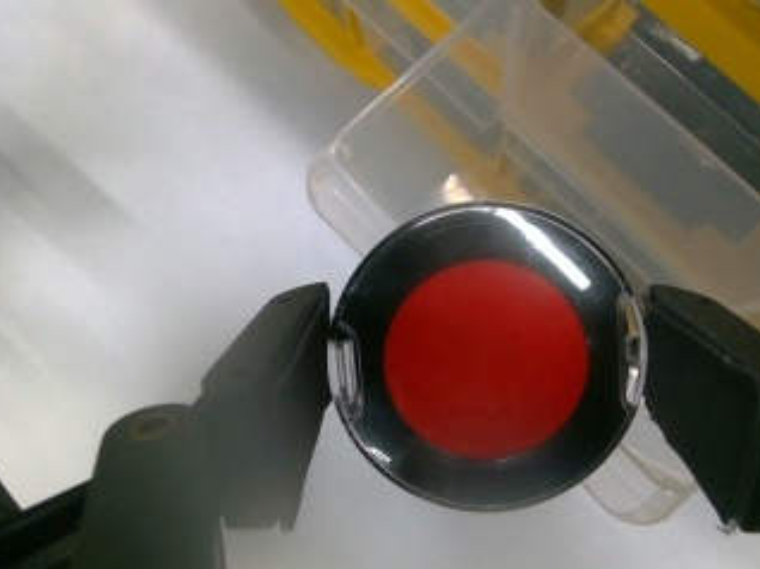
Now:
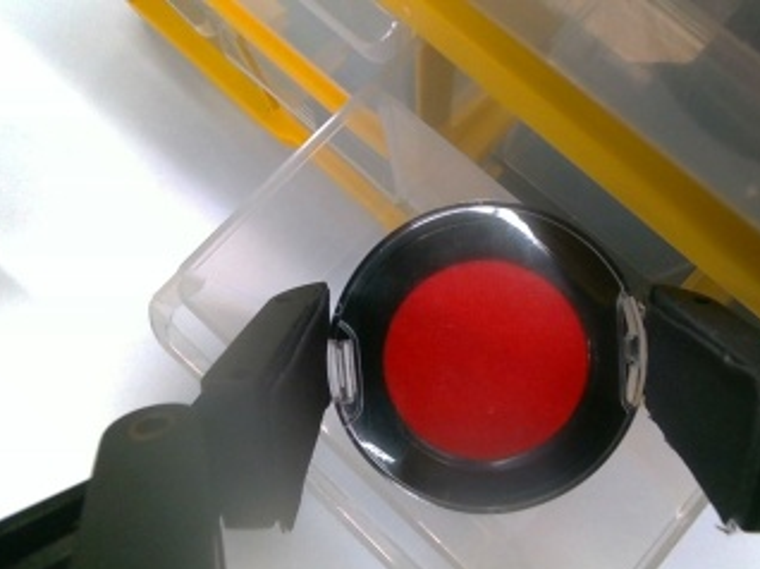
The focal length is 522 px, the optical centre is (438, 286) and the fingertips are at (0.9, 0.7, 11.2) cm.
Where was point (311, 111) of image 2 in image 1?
[410, 40]
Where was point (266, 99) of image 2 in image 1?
[352, 36]
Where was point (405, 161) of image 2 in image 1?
[511, 82]
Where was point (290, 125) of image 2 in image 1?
[374, 64]
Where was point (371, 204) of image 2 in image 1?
[449, 145]
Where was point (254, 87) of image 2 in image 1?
[341, 23]
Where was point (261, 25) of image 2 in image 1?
out of view
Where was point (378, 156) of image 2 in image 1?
[476, 87]
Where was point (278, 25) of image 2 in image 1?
out of view
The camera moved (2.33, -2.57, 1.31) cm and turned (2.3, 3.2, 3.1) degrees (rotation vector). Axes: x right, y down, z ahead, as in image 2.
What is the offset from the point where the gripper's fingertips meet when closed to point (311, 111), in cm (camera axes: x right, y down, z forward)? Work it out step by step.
In image 1: (410, 40)
Lens distortion: small
Without the rotation = (410, 40) rotated by (-2.3, -3.2, -3.1) degrees = (369, 67)
Parallax in x = 369 − 311 = 58 px
Pixels from centre = 369 − 438 = -69 px
Depth = (focal length × move right − pixels from centre × move ahead) / parallax = (522 × 2.33 − (-69) × 1.31) / 58 = (1216.26 − (-90.39)) / 58 = 1306.65 / 58 = 22.5 cm
Right of the camera = (x − centre x) × depth / focal length = (311 − 438) × 22.5 / 522 = -5.5 cm
Down from the camera = (y − centre y) × depth / focal length = (111 − 286) × 22.5 / 522 = -7.5 cm
From the fingertips = (right, down, depth) − fingertips = (-5.5, -7.5, 22.5) − (0.9, 0.7, 11.2) = (-6.4, -8.2, 11.3) cm
Is that point where the fingertips would close? no
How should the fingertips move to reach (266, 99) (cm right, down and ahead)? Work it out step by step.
In image 1: (352, 36)
Lens distortion: small
Without the rotation = (352, 36) rotated by (-2.3, -3.2, -3.1) degrees = (311, 64)
Parallax in x = 311 − 266 = 45 px
Pixels from centre = 311 − 438 = -127 px
Depth = (focal length × move right − pixels from centre × move ahead) / parallax = (522 × 2.33 − (-127) × 1.31) / 45 = (1216.26 − (-166.37)) / 45 = 1382.63 / 45 = 30.7 cm
Right of the camera = (x − centre x) × depth / focal length = (266 − 438) × 30.7 / 522 = -10.1 cm
Down from the camera = (y − centre y) × depth / focal length = (99 − 286) × 30.7 / 522 = -11.0 cm
From the fingertips = (right, down, depth) − fingertips = (-10.1, -11.0, 30.7) − (0.9, 0.7, 11.2) = (-11.0, -11.7, 19.5) cm
Is that point where the fingertips would close? no
